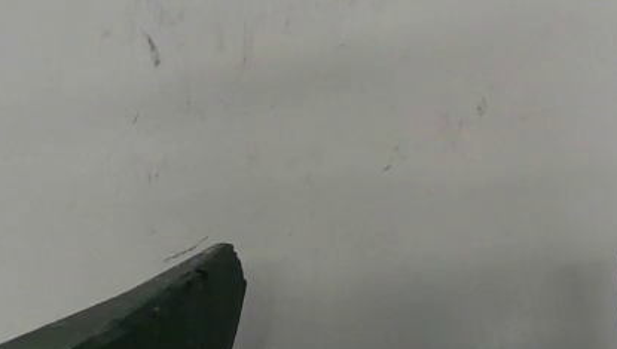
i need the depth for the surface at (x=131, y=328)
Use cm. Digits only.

10.1

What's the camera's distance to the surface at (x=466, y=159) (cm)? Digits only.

19.1

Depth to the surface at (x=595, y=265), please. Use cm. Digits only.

17.2

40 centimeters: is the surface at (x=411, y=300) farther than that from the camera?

Nope.

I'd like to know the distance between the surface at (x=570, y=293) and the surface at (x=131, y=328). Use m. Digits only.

0.121

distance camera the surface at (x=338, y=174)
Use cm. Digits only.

19.8

